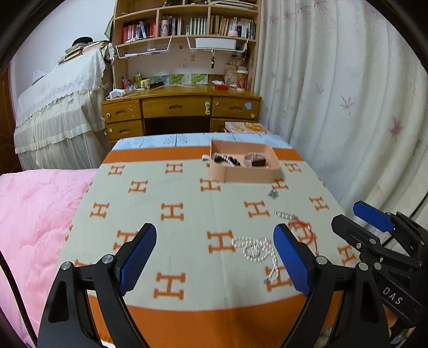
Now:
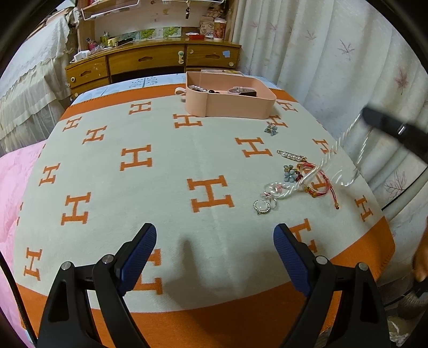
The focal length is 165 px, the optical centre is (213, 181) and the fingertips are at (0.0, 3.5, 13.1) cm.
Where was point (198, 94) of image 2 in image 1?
[218, 167]
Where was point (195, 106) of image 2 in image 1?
[216, 174]
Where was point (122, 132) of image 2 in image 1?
[161, 189]
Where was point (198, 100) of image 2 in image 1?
[219, 171]
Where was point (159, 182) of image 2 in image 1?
[188, 232]
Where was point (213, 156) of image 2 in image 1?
[226, 216]
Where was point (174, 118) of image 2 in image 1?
[200, 182]
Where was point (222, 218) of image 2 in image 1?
[227, 259]
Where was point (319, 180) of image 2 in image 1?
[305, 233]
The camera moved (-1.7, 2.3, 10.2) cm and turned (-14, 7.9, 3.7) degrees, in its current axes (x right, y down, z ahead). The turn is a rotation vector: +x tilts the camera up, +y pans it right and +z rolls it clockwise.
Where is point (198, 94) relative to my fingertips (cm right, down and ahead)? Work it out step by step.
Match in image 1: (218, 167)
Lens distortion: too large to triangulate
Depth by eye ≈ 24.2 cm
Right of the camera ≈ -2.5 cm
Down from the camera ≈ -14.2 cm
From the fingertips = (right, down, depth) - fingertips = (-2.5, -14.2, 24.2) - (0.0, 3.5, 13.1) = (-2.5, -17.7, 11.1) cm
Would closing now pinch that exact spot? no
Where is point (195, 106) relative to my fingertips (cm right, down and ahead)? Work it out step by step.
Match in image 1: (216, 174)
Lens distortion: too large to triangulate
Depth by eye ≈ 26.3 cm
Right of the camera ≈ -3.1 cm
Down from the camera ≈ -13.0 cm
From the fingertips = (right, down, depth) - fingertips = (-3.1, -13.0, 26.3) - (0.0, 3.5, 13.1) = (-3.1, -16.5, 13.2) cm
Would closing now pinch that exact spot? no
